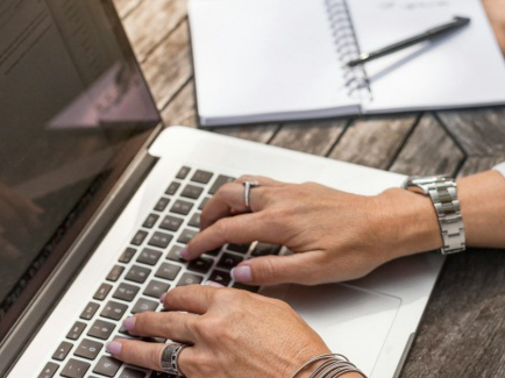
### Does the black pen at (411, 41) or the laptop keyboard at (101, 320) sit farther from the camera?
Looks like the black pen.

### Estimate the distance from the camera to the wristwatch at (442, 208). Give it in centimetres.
Looks like 99.9 centimeters.

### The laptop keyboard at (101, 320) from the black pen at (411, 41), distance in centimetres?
roughly 38.9 centimeters

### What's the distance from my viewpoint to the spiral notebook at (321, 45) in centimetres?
The depth is 115.5 centimeters.

